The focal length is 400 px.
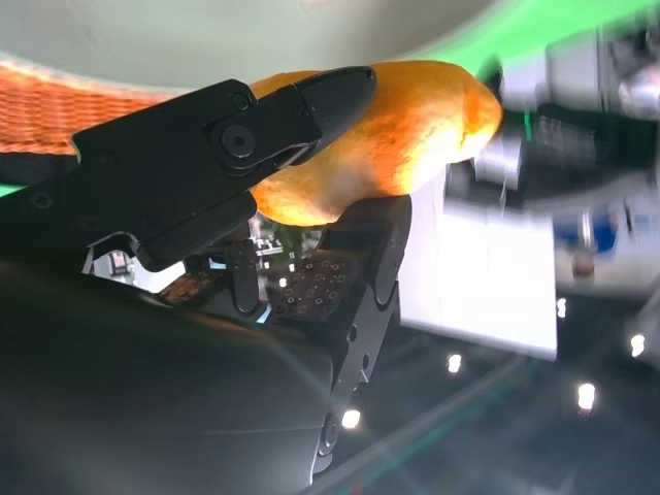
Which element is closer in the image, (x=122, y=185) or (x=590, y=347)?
(x=122, y=185)

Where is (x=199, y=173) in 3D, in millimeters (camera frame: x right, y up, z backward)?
(-26, 14, -76)

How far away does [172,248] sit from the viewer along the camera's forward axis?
7.4 cm

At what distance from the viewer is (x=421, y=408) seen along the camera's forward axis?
3.837m

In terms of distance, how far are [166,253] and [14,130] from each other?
0.337 m

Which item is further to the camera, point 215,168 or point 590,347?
point 590,347

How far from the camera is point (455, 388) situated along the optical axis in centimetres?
406.4

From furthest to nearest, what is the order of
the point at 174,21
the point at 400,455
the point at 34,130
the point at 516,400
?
the point at 516,400
the point at 400,455
the point at 34,130
the point at 174,21

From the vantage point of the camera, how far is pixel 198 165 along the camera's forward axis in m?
0.076

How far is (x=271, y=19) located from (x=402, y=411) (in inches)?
157.51

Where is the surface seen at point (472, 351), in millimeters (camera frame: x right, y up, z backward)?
(1521, -1154, -4423)

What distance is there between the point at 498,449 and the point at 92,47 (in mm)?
4099

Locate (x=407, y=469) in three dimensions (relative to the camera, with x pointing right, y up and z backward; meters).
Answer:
(0.593, -1.828, -3.258)

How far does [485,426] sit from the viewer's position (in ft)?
12.109

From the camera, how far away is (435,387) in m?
4.074

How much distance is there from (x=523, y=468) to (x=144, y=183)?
4112 mm

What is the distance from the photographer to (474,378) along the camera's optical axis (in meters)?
4.169

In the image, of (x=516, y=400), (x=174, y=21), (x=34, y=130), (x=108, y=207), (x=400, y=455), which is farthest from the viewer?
(x=516, y=400)

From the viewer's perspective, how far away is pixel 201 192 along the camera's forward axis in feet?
0.250

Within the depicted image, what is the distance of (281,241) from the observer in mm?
3561

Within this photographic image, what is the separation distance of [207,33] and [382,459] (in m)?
3.640

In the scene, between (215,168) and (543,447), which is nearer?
(215,168)

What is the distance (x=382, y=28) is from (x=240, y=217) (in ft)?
0.638
